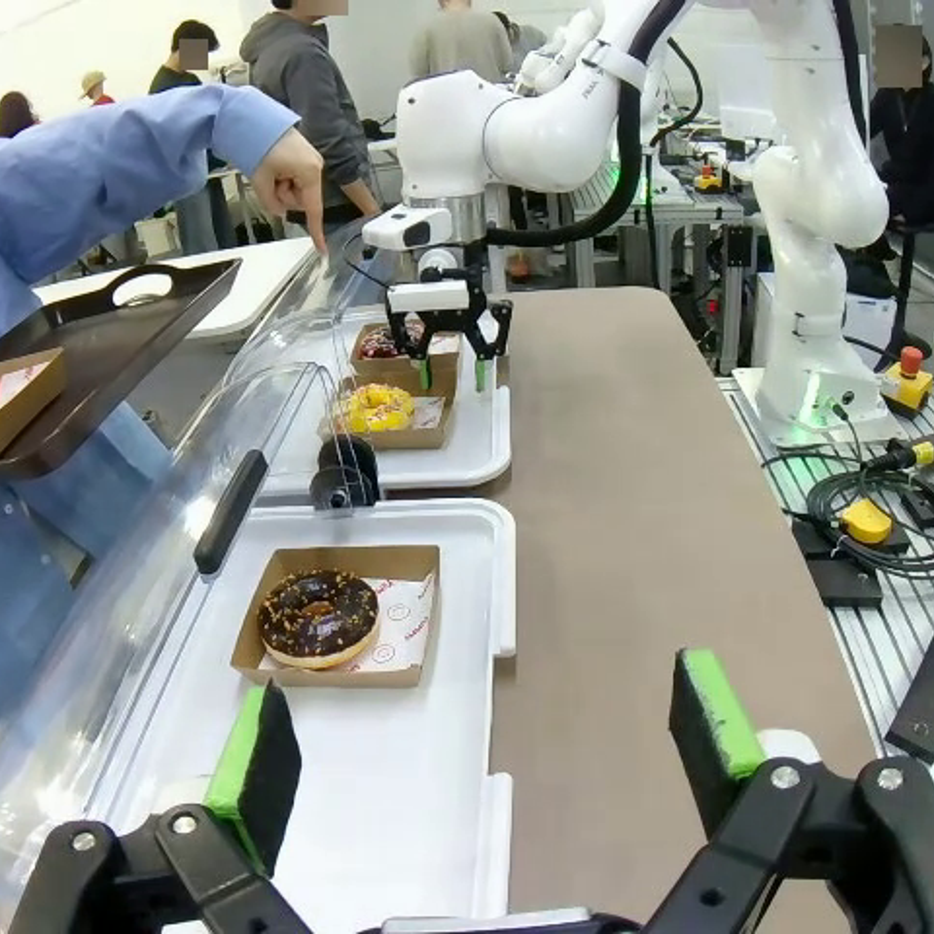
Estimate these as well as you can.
How wide is the chocolate donut @ (322, 613), for grasping purposes? Round it.

4 inches

how far apart the paper box @ (407, 565) and the white tray @ (364, 861)
Round it.

10 inches

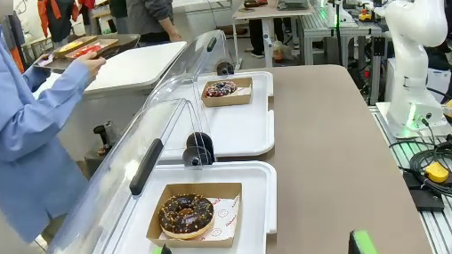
how far apart the cardboard box @ (223, 191) and the chocolate donut @ (185, 216)
Round it.

3 inches

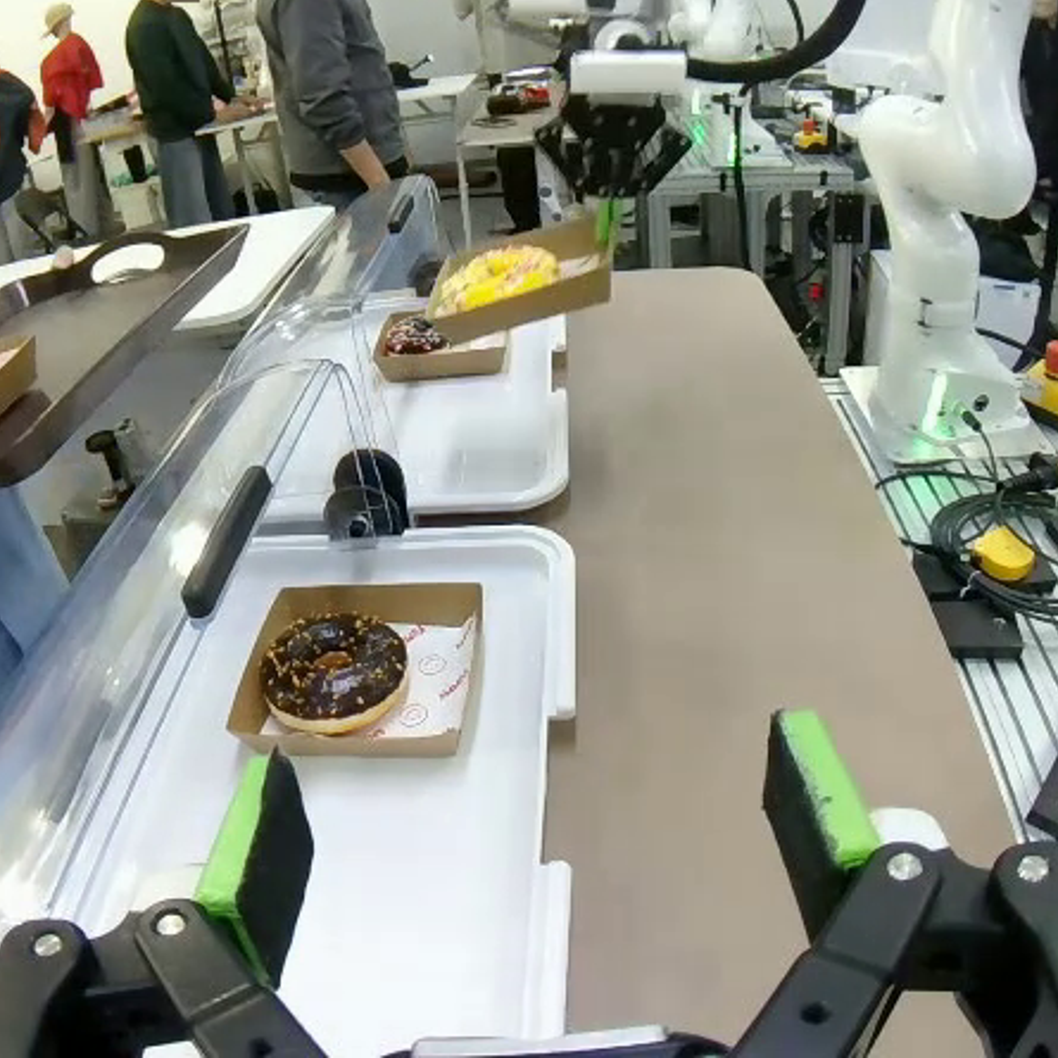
how far apart the paper box @ (576, 238) and the white tray @ (433, 928)
Round it.

20 inches

